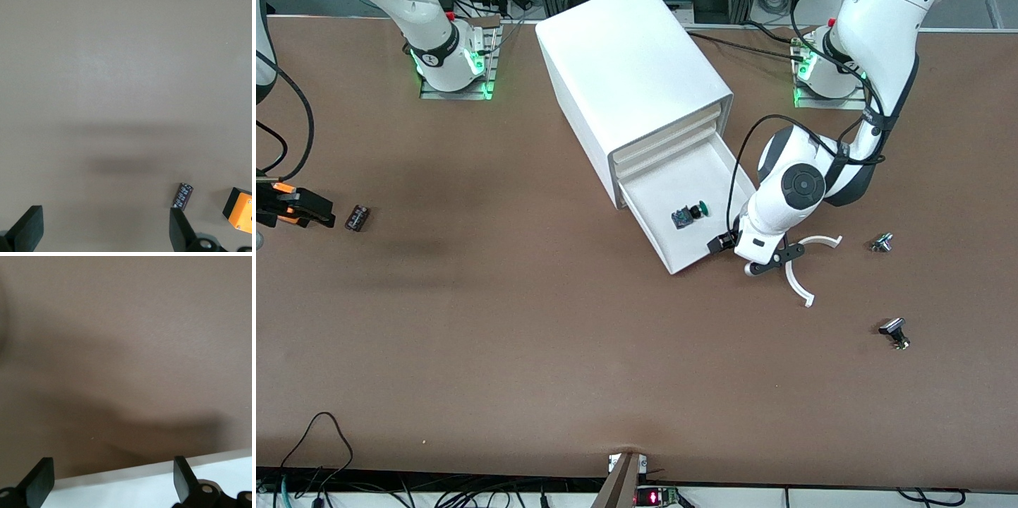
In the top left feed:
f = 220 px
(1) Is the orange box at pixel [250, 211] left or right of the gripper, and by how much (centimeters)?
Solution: 29.8 to the right
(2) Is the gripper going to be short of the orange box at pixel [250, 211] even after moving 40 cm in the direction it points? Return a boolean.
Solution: false
